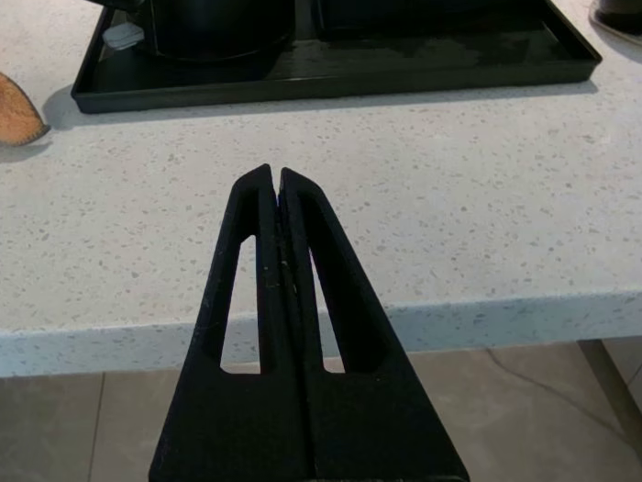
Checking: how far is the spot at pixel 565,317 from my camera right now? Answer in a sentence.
That's 316 millimetres.
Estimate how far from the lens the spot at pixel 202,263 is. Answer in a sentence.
I'd estimate 315 millimetres.
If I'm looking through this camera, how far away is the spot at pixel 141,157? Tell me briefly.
377 millimetres.
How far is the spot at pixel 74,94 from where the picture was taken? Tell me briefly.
394 millimetres, roughly.
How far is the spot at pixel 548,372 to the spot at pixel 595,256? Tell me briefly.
Around 1086 millimetres, point to point.
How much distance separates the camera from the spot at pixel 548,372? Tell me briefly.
About 1329 millimetres from the camera.
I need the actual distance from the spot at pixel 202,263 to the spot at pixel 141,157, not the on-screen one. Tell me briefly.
Around 106 millimetres, point to point.
